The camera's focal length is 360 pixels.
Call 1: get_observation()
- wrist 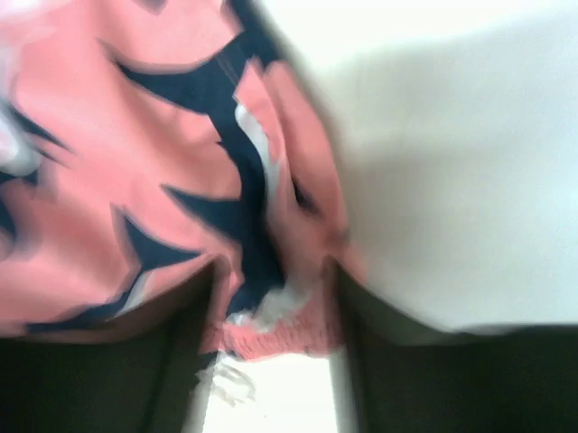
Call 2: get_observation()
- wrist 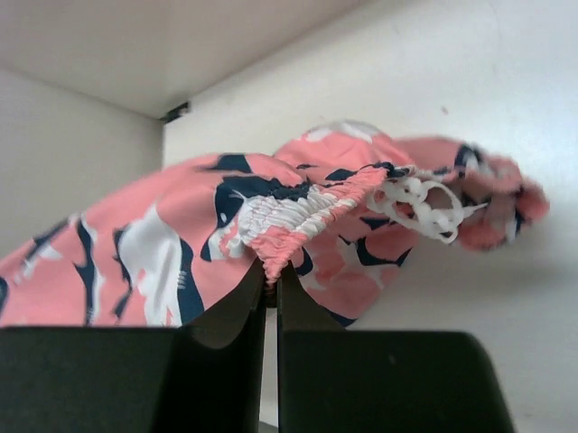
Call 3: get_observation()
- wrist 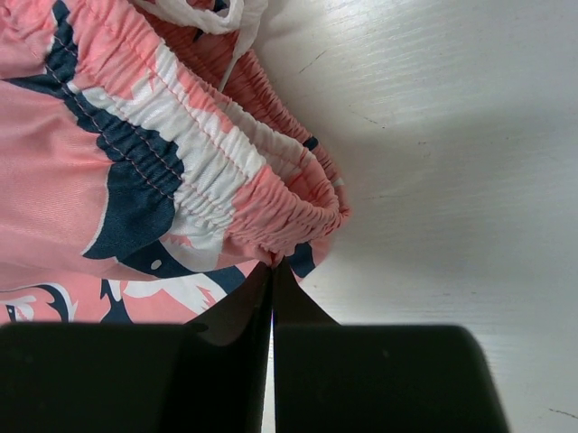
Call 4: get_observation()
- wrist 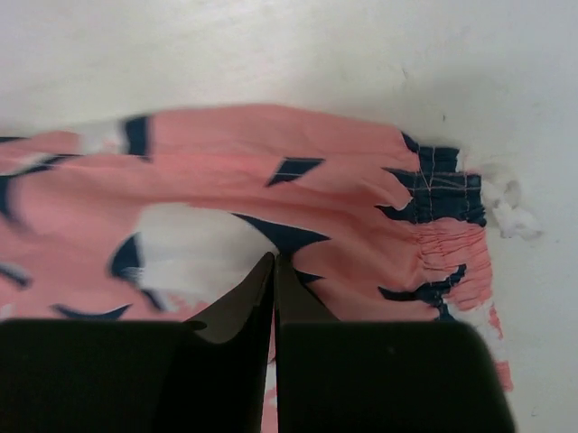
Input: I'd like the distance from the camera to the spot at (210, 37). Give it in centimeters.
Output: 14.8 cm.
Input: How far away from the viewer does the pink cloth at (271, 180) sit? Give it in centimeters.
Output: 14.9 cm.
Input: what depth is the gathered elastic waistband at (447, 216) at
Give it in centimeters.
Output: 15.4 cm.
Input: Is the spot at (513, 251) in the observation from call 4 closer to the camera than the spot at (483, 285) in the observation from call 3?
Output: No.
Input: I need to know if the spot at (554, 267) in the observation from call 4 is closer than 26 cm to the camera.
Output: Yes.
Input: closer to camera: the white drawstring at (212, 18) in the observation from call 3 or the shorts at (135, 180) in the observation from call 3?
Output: The shorts.
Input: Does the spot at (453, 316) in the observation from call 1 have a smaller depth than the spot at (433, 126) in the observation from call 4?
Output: No.
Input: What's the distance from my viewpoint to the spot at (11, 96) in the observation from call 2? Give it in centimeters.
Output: 74.2 cm.
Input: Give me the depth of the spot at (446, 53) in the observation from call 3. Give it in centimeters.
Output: 11.1 cm.
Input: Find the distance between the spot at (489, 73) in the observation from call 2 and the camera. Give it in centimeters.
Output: 46.9 cm.
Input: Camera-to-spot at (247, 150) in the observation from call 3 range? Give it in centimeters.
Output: 9.8 cm.
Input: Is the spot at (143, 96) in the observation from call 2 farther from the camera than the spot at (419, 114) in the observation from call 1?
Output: Yes.
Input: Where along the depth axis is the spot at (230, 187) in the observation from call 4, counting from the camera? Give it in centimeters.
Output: 15.2 cm.
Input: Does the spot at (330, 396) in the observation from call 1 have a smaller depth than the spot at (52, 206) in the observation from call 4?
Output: No.
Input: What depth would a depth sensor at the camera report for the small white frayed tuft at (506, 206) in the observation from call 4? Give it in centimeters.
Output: 17.2 cm.
